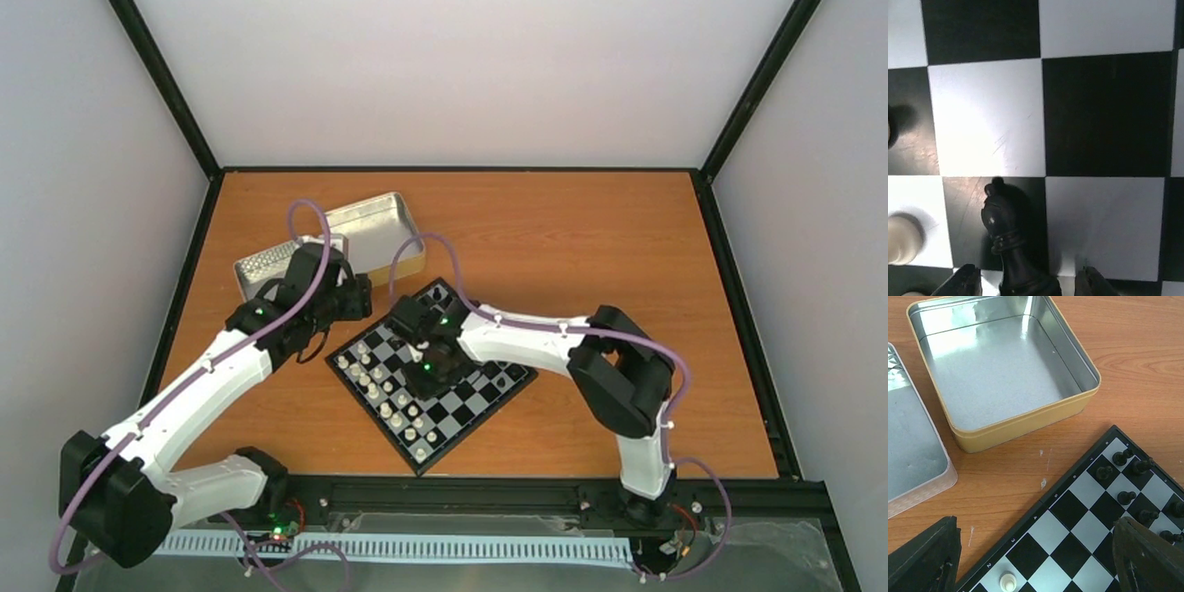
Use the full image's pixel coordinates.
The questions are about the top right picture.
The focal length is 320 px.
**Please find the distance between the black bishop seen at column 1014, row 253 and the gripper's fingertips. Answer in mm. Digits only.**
12

